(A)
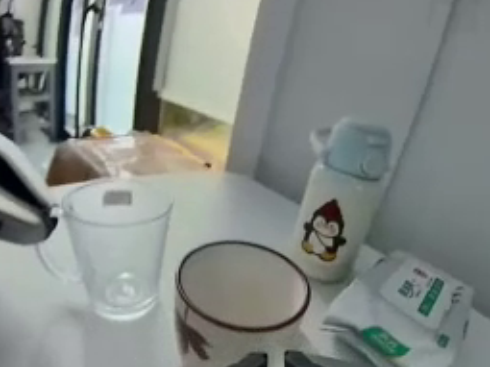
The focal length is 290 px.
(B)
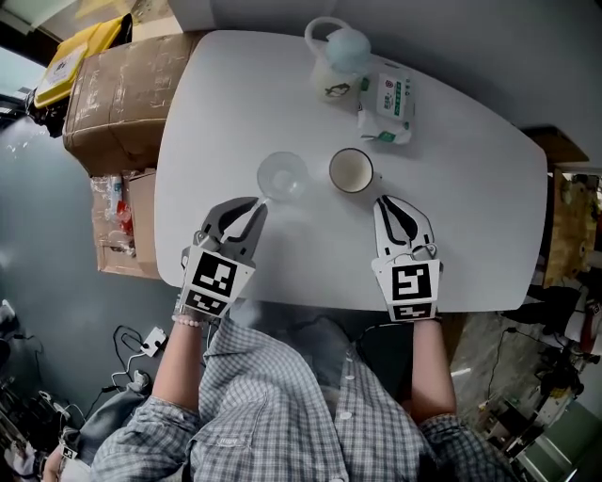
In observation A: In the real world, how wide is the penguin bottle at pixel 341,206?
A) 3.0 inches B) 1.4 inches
A
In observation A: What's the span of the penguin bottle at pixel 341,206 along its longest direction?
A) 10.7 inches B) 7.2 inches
B
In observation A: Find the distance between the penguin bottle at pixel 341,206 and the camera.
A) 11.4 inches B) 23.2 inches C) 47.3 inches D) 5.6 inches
A
